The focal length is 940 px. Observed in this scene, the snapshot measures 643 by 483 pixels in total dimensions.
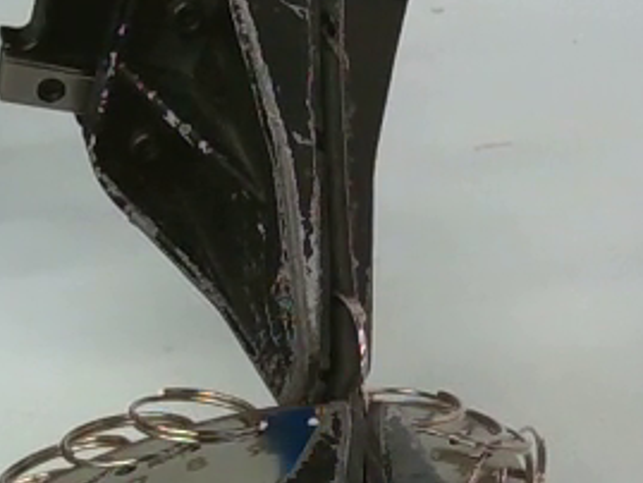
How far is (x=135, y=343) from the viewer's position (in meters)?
0.467

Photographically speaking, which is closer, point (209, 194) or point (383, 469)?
point (383, 469)

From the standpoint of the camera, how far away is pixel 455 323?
0.491 meters

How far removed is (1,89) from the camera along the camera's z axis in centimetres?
21.0

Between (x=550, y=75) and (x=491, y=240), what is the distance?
0.539ft

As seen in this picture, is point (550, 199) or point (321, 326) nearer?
point (321, 326)

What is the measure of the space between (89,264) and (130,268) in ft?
0.071

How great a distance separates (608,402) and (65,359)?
271 mm

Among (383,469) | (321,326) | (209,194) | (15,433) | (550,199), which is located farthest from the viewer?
(550,199)

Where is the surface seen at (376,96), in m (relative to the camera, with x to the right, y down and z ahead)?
(0.011, -0.027, 0.180)

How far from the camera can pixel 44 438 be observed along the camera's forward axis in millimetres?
428

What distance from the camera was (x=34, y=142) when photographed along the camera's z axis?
556 mm

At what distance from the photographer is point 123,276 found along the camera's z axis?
495 mm

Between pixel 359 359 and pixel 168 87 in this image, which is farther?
pixel 168 87

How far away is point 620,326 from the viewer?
0.498 m

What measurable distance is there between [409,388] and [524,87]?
25.9 centimetres

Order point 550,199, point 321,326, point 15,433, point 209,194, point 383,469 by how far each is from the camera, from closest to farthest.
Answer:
point 383,469 < point 321,326 < point 209,194 < point 15,433 < point 550,199

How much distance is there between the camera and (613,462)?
442mm

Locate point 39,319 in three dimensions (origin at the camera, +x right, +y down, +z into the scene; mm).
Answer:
(-140, 39, 473)

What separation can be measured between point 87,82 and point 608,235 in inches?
15.93

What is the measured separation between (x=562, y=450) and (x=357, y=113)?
0.317 meters

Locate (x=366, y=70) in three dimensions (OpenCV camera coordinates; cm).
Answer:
(0.9, -3.2, 17.9)

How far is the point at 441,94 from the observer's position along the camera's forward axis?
61.5cm
